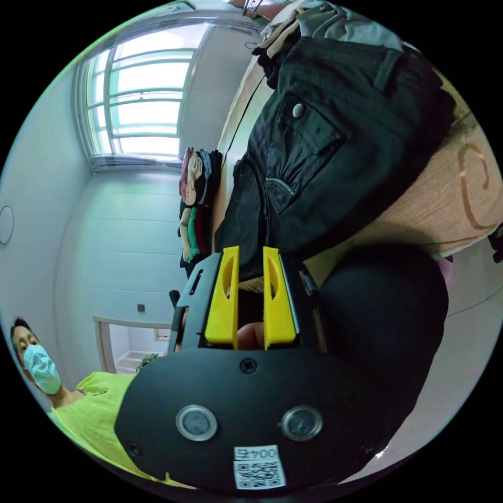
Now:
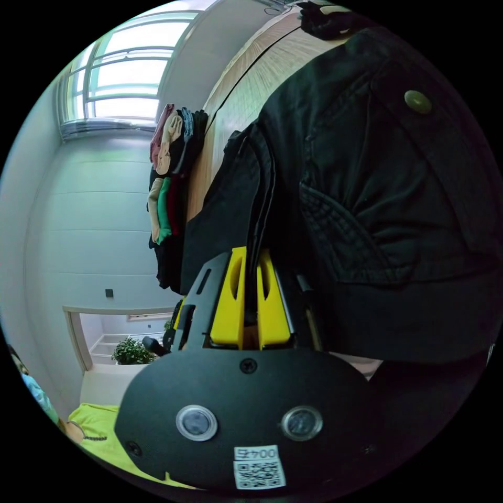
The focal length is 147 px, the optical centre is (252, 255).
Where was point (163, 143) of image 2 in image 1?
[189, 180]
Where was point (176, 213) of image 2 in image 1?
[203, 236]
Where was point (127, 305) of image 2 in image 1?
[158, 320]
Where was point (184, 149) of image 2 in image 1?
[206, 184]
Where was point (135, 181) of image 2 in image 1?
[166, 212]
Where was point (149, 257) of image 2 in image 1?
[180, 277]
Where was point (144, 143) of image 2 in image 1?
[171, 178]
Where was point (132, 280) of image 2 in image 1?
[162, 299]
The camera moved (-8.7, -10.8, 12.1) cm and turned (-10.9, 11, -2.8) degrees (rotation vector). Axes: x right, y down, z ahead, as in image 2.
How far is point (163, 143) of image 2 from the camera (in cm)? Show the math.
In image 1: (189, 180)
Lens distortion: too large to triangulate
Depth ≈ 57.3 cm
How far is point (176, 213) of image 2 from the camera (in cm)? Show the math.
In image 1: (203, 236)
Lens distortion: too large to triangulate
Depth ≈ 88.0 cm
